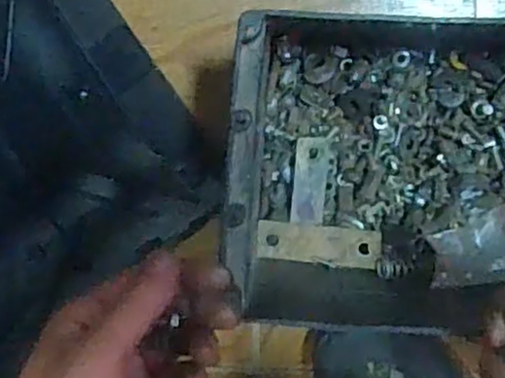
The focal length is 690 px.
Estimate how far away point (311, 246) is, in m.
0.455
